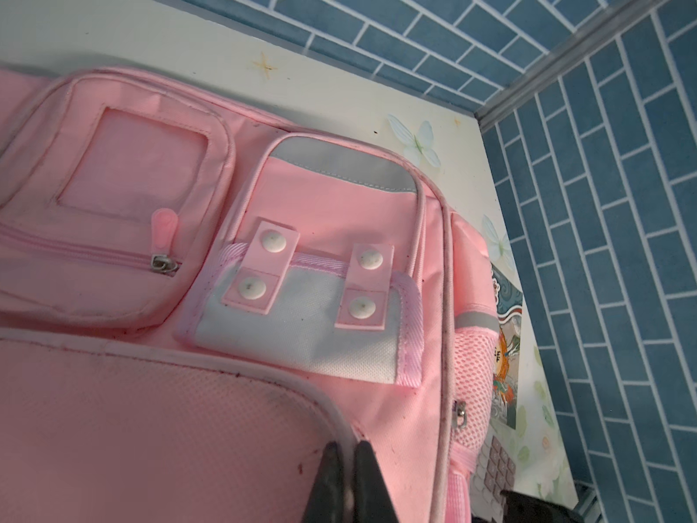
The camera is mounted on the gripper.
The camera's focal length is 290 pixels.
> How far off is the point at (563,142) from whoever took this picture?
22.2 inches
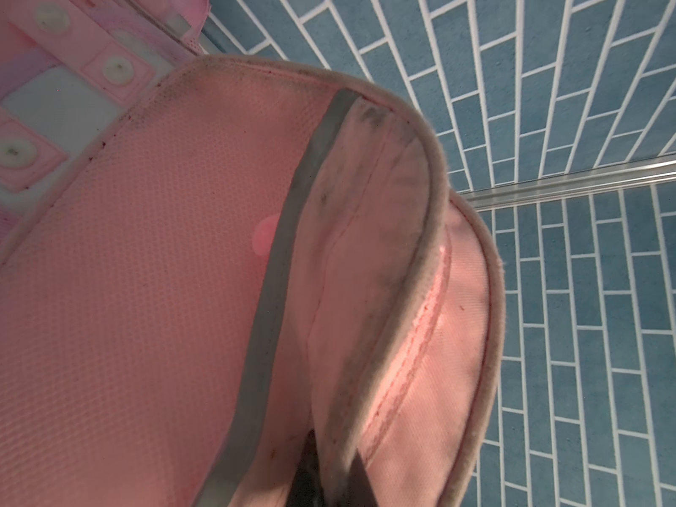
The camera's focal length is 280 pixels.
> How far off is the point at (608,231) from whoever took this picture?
21.7 inches
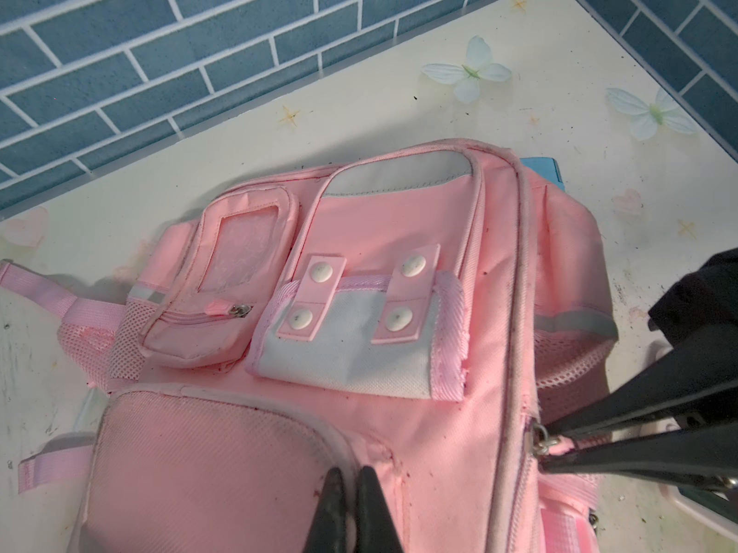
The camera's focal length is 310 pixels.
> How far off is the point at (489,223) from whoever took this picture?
7.1 inches
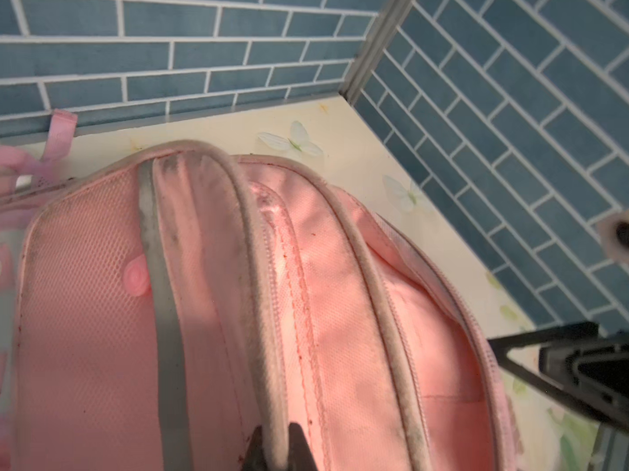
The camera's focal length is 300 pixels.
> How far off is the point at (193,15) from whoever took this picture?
14.9 inches
